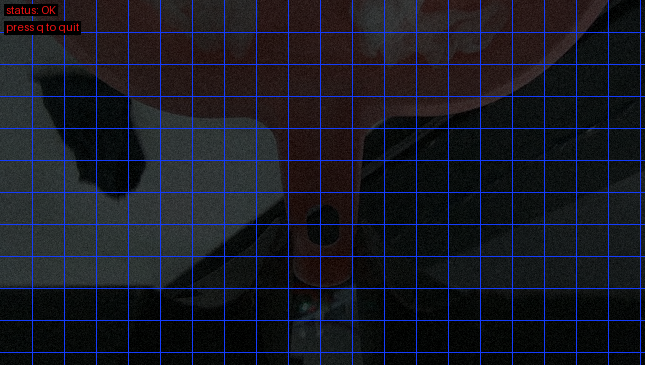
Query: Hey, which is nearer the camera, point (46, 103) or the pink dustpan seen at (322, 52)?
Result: The pink dustpan seen at (322, 52) is nearer.
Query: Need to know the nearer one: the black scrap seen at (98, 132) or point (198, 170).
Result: Going with the black scrap seen at (98, 132).
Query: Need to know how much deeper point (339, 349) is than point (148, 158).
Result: 9.4 inches more distance.
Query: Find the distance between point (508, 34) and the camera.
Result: The camera is 3.7 inches from point (508, 34).
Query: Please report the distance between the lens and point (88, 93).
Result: 8.0 inches, roughly.
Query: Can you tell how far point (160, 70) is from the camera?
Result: Roughly 3.9 inches.
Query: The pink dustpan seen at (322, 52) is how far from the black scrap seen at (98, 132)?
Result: My estimate is 6.9 inches.
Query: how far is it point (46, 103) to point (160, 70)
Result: It's about 6.6 inches.
